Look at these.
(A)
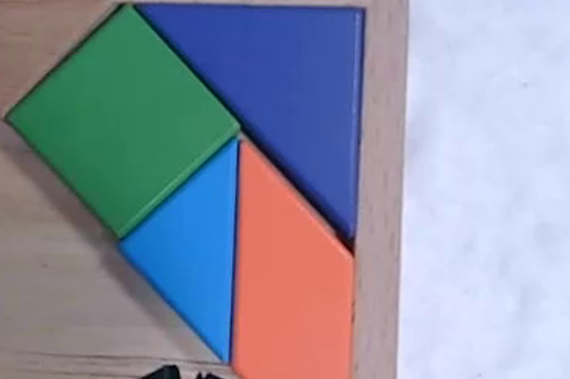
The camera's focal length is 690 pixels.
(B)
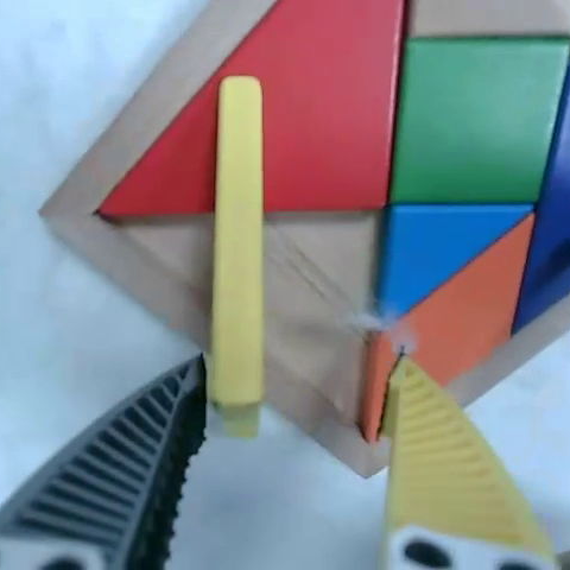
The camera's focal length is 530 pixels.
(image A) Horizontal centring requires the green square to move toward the right.
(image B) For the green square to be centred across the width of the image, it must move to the left.
